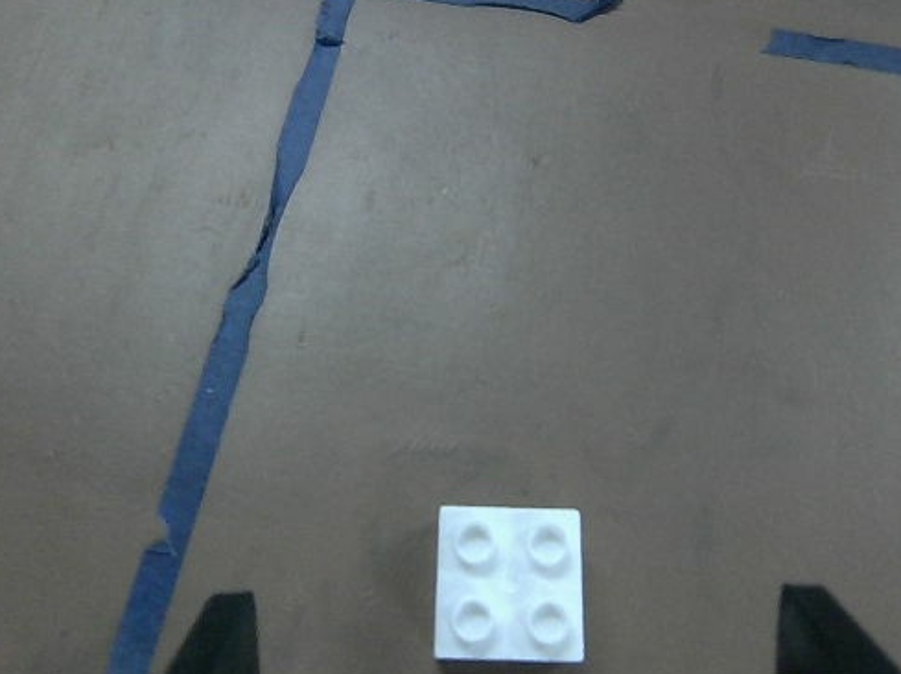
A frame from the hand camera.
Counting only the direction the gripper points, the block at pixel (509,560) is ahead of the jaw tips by 27 millimeters.
